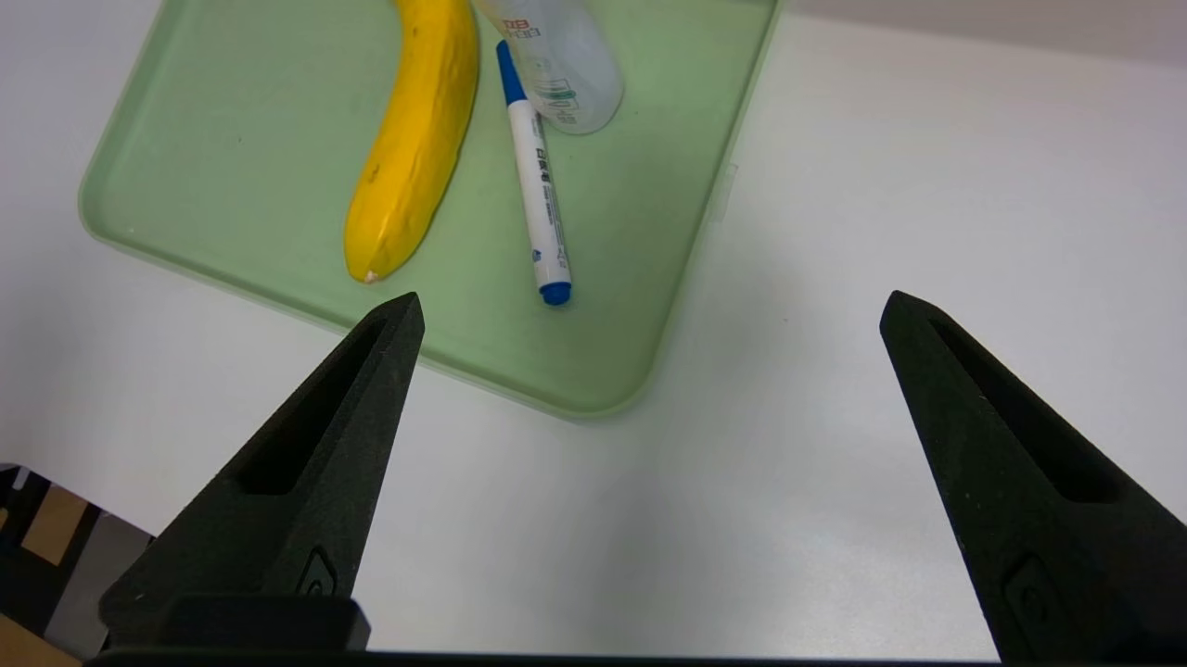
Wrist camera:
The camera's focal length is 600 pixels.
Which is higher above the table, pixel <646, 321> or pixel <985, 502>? Pixel <985, 502>
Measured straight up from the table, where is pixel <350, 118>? ~0.0 cm
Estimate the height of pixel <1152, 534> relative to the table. ~19.8 cm
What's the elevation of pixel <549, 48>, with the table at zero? ~7.3 cm
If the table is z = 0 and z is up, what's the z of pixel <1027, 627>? ~19.0 cm
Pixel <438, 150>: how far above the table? ~2.6 cm
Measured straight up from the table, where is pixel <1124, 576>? ~20.4 cm
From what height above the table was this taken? ~28.0 cm
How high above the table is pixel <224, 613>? ~23.0 cm
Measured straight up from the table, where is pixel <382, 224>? ~3.3 cm
